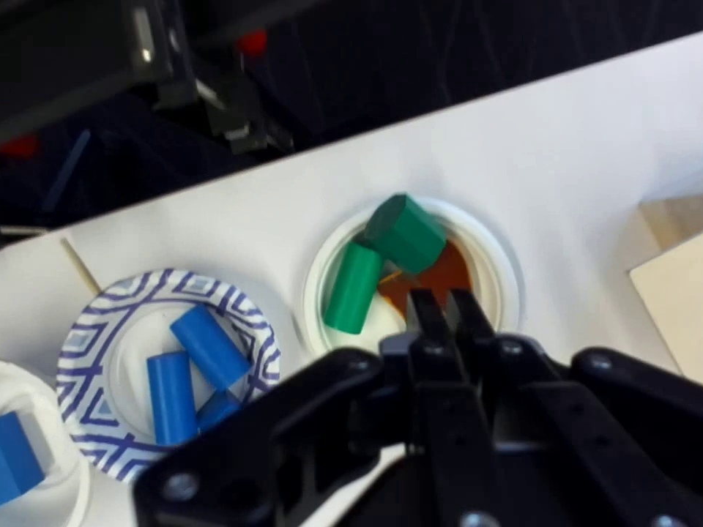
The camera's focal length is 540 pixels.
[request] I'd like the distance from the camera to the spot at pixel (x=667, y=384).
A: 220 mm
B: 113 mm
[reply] B
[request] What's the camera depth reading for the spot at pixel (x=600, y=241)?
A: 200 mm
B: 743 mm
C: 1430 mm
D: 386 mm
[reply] D
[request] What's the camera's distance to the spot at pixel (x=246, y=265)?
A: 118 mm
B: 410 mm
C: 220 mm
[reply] B
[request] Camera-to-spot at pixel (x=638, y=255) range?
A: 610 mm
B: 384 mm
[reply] B
